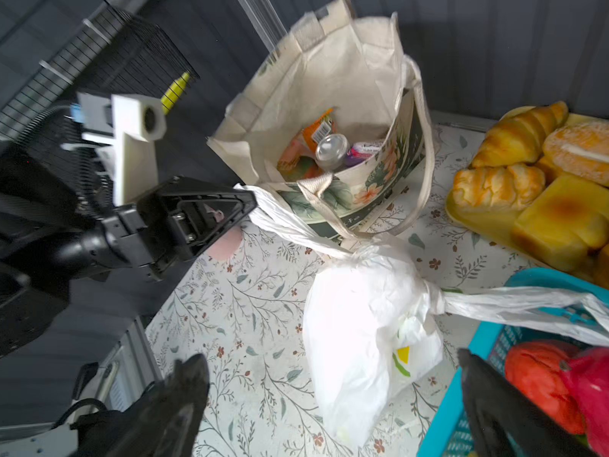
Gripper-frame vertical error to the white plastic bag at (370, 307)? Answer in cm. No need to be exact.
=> In gripper coordinates, the vertical correction needed to align with the white plastic bag at (370, 307) is 6 centimeters down.
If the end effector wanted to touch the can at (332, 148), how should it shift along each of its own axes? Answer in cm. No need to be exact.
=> 0 centimeters to the left, 1 centimeter up, 32 centimeters forward.
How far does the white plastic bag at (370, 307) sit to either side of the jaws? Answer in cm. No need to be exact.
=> 3 centimeters to the right.
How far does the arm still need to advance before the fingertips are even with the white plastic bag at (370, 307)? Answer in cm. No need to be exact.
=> 9 centimeters.
